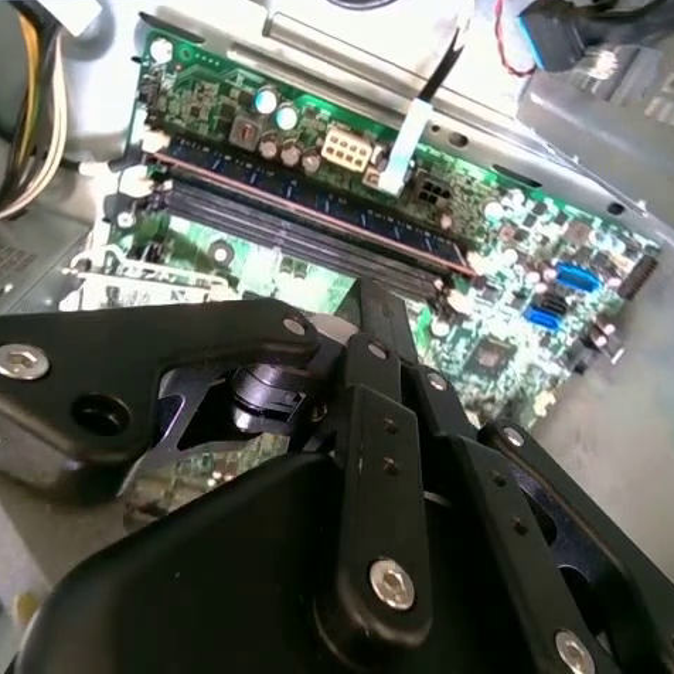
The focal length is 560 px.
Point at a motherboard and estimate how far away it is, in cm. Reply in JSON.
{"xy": [290, 177], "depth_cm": 23.1}
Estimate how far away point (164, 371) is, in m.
0.082
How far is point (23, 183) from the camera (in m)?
0.231
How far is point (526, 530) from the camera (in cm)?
8.2
